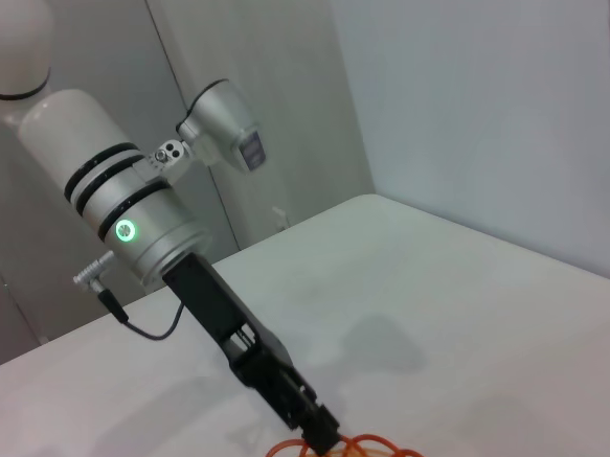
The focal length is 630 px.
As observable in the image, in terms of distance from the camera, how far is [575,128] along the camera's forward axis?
0.526 meters

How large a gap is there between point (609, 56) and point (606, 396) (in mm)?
246

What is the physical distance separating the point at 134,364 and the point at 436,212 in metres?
0.394

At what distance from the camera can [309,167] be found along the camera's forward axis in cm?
128.2

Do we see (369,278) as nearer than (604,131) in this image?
No

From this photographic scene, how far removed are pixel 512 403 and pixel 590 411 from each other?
53mm

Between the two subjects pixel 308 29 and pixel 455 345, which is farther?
pixel 308 29

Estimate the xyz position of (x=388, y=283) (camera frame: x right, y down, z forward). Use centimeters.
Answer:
(8.9, 5.9, 67.0)

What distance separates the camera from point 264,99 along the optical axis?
4.324 feet

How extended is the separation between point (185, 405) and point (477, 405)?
25.4 cm

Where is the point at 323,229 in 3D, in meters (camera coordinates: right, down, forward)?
(0.025, 0.001, 0.836)

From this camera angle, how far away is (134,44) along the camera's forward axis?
5.232 feet

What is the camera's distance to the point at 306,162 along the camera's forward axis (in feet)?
4.211

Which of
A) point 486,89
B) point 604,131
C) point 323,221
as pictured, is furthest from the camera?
point 323,221

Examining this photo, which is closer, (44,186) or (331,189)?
(331,189)

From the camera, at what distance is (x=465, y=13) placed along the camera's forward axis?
0.579 m

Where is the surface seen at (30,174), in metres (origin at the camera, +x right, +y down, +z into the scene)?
(-0.679, -0.135, 1.581)

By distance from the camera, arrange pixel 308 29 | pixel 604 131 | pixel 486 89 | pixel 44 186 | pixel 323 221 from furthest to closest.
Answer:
pixel 44 186 → pixel 308 29 → pixel 323 221 → pixel 486 89 → pixel 604 131

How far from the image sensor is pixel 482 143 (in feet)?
2.097

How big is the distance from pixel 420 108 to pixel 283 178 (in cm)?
72.4

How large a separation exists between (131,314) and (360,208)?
33.1 cm

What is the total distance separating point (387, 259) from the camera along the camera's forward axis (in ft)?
2.355

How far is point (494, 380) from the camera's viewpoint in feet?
1.644
